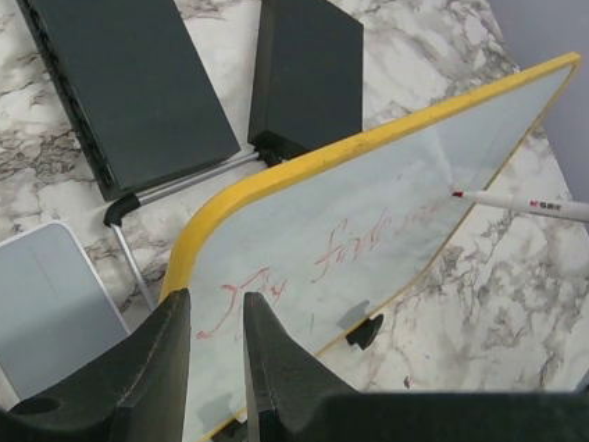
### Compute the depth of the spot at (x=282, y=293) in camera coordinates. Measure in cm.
about 22.6 centimeters

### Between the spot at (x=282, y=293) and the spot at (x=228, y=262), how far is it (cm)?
about 6.5 centimeters

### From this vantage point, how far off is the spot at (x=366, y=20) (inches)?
about 22.3 inches

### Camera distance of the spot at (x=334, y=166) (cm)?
about 17.4 centimeters

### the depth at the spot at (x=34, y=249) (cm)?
about 27.0 centimeters

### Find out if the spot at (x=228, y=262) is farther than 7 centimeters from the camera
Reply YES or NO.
YES

